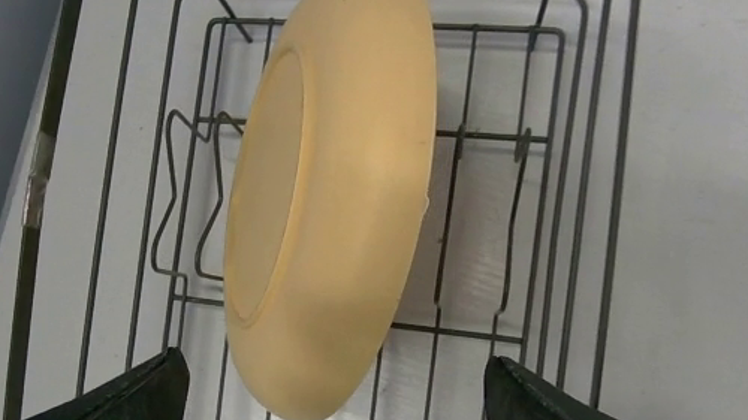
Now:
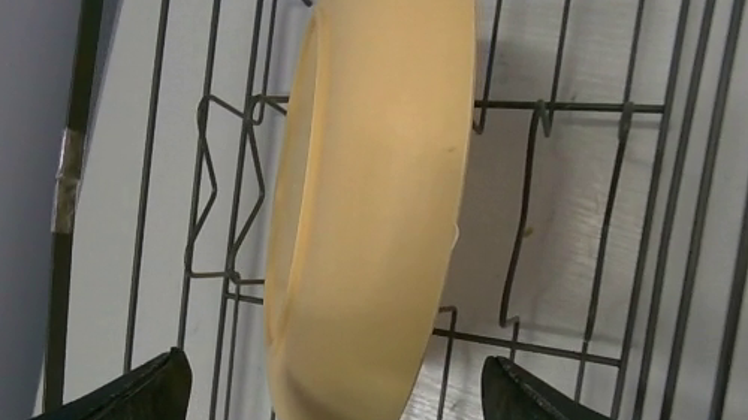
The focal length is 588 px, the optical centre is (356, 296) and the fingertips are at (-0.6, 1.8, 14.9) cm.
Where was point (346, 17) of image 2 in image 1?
[334, 49]
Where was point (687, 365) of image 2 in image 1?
[573, 345]
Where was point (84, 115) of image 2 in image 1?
[56, 122]
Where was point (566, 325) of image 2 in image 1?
[476, 313]
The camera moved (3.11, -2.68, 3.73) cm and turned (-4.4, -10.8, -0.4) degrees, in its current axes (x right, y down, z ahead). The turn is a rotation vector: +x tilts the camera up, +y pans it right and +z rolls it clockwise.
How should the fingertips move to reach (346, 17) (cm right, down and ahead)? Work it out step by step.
Same point in image 1: (334, 49)
Lens distortion: small
With the camera's turn undone = (334, 49) rotated by (4.4, 10.8, 0.4) degrees = (449, -9)
Parallax in x = 449 - 346 = 103 px
Pixels from centre = 449 - 356 = 93 px
Depth = (focal length * move right - pixels from centre * move ahead) / parallax = (588 * 3.11 - 93 * 3.73) / 103 = (1828.68 - 346.89) / 103 = 1481.79 / 103 = 14.4 cm
Right of the camera = (x - centre x) * depth / focal length = (346 - 356) * 14.4 / 588 = -0.2 cm
Down from the camera = (y - centre y) * depth / focal length = (17 - 296) * 14.4 / 588 = -6.8 cm
Offset = (right, down, depth) - fingertips = (-0.2, -6.8, 14.4) - (-0.6, 1.8, 14.9) = (0.4, -8.6, -0.5) cm
Would closing now pinch that exact spot? no
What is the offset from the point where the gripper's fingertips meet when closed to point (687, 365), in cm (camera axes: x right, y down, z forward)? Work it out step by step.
Same point in image 1: (573, 345)
Lens distortion: small
With the camera's turn undone = (573, 345) rotated by (4.4, 10.8, 0.4) degrees = (709, 304)
Parallax in y = 304 - 365 = -61 px
Pixels from centre = 304 - 296 = 8 px
Depth = (focal length * move down - pixels from centre * move ahead) / parallax = (588 * (-2.68) - 8 * 3.73) / (-61) = (-1575.84 - 29.84) / (-61) = -1605.68 / (-61) = 26.3 cm
Right of the camera = (x - centre x) * depth / focal length = (687 - 356) * 26.3 / 588 = 14.8 cm
Down from the camera = (y - centre y) * depth / focal length = (365 - 296) * 26.3 / 588 = 3.1 cm
Offset = (right, down, depth) - fingertips = (14.8, 3.1, 26.3) - (-0.6, 1.8, 14.9) = (15.4, 1.3, 11.4) cm
Would closing now pinch that exact spot? no
